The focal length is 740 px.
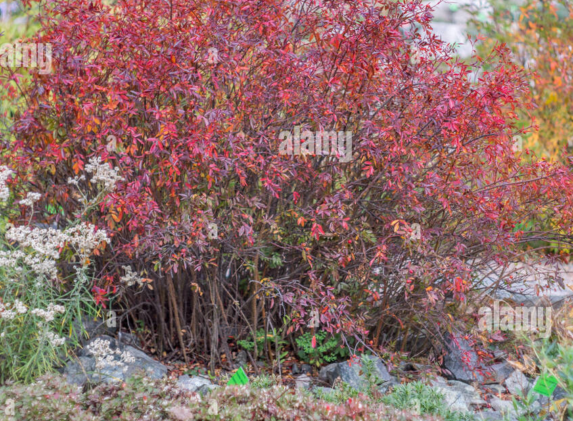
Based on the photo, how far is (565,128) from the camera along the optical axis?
453cm

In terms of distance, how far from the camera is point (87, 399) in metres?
2.67

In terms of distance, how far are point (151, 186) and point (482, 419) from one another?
1.64 metres

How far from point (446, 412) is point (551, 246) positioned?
90 cm

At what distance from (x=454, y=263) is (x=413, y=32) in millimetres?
968

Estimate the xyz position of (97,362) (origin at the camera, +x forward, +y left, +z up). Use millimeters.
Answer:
(2888, 723, -583)

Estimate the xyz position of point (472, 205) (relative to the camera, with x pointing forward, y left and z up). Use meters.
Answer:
(3.02, -0.77, 0.02)

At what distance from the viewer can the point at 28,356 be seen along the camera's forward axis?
323 centimetres

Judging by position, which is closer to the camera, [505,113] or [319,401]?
[319,401]

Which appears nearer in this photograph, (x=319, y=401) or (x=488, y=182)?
(x=319, y=401)

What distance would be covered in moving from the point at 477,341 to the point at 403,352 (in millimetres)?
345

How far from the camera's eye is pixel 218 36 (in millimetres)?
2884

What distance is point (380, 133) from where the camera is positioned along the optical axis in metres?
2.90

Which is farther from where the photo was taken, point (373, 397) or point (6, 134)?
point (6, 134)

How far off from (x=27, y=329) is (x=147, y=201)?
0.80 metres

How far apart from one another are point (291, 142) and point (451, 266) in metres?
0.82

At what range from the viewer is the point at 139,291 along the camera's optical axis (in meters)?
3.39

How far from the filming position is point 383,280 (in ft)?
10.6

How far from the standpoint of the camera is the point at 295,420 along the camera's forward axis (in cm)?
252

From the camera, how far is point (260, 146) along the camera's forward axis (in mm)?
2964

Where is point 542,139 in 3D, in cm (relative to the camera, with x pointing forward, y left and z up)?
(465, -164, 46)
